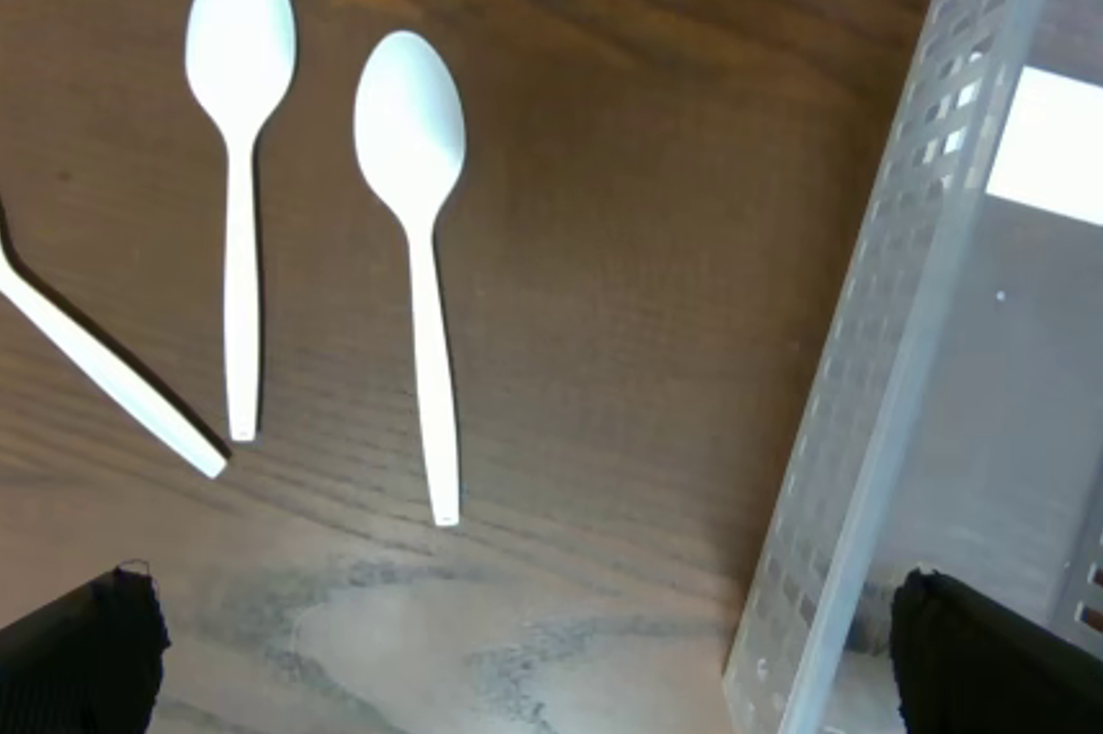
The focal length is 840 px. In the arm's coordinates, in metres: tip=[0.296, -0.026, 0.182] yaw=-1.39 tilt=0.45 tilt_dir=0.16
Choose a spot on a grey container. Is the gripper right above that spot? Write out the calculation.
Grey container: at (1068, 428)
Where the gripper would land: (508, 419)
Gap right in the image ≈ 0.193 m
Gap up in the image ≈ -0.001 m
Image right, in the arm's axes = (cos(yaw), sin(yaw)) = (cos(-1.39), sin(-1.39)) = (0.180, -0.984)
Image up, in the arm's axes = (-sin(yaw), cos(yaw)) = (0.984, 0.180)
Move = gap right × image right + gap up × image up = 0.193 × (0.180, -0.984) + (-0.001) × (0.984, 0.180) = (0.034, -0.190) m
Target = tip + move = (0.296, -0.026) + (0.034, -0.190) = (0.330, -0.216) m
Length of the move = √(0.034² + (-0.190)²) = 0.193 m
Lined up (within 0.02 m)? 0.193 ≥ 0.02, so no
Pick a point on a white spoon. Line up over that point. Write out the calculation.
White spoon: at (238, 42)
Where the gripper would land: (508, 419)
Gap right in the image ≈ -0.094 m
Gap up in the image ≈ 0.127 m
Image right, in the arm's axes = (cos(yaw), sin(yaw)) = (cos(-1.39), sin(-1.39)) = (0.180, -0.984)
Image up, in the arm's axes = (-sin(yaw), cos(yaw)) = (0.984, 0.180)
Move = gap right × image right + gap up × image up = -0.094 × (0.180, -0.984) + 0.127 × (0.984, 0.180) = (0.108, 0.115) m
Target = tip + move = (0.296, -0.026) + (0.108, 0.115) = (0.404, 0.089) m
Length of the move = √(0.108² + 0.115²) = 0.158 m
Lined up already (within 0.02 m)? 0.158 ≥ 0.02, so no
